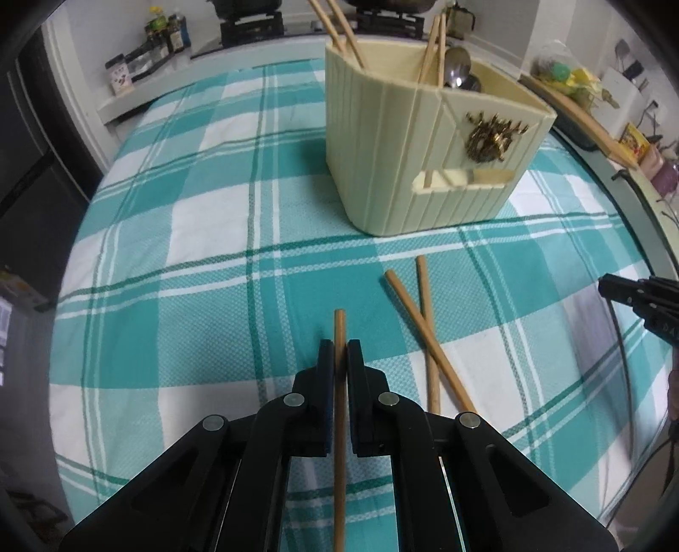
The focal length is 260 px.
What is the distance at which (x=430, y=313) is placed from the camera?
0.554ft

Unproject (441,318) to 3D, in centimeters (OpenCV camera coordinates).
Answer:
(7.3, 2.6, 17.2)

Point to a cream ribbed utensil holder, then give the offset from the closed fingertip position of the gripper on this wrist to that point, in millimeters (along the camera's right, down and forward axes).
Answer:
(407, 169), offset (41, -101, 11)

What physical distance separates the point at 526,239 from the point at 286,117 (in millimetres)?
317

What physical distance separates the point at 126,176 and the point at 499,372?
466 millimetres

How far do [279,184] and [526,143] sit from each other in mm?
212

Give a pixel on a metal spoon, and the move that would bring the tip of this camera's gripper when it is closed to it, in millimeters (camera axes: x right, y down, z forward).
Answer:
[458,74], offset (116, -232, 41)

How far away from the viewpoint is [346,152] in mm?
168

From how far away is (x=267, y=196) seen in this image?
220mm

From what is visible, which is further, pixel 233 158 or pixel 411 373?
pixel 233 158

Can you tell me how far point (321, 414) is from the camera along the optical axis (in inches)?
2.73

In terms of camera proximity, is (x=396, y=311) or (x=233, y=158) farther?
(x=233, y=158)

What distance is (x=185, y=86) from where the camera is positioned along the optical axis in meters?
0.39

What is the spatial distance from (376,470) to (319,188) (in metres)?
0.22

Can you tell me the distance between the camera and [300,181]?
0.754 ft

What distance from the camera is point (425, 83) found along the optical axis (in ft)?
0.59

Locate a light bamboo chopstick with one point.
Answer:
(339,325)

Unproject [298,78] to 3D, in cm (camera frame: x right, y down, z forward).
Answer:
(-7.1, -37.0, 37.0)

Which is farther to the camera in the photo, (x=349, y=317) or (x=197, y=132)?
(x=197, y=132)

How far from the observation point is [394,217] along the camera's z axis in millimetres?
181
